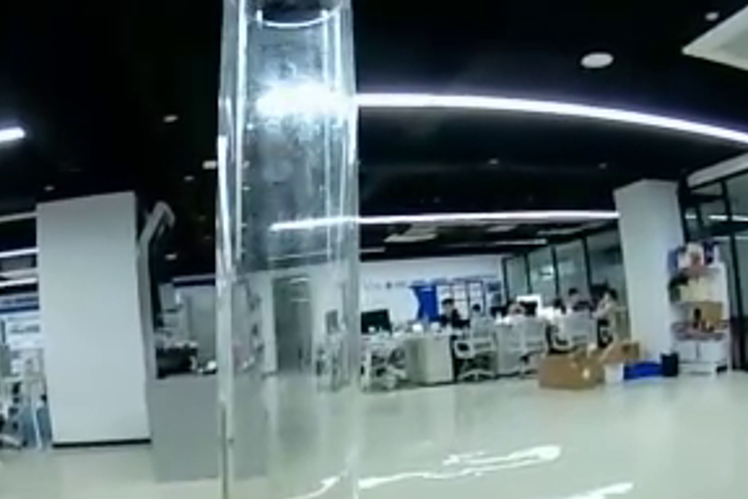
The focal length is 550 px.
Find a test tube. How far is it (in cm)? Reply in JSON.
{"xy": [284, 61], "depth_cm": 9.4}
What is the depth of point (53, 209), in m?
4.71
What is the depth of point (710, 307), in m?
4.76
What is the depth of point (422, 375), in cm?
552.2
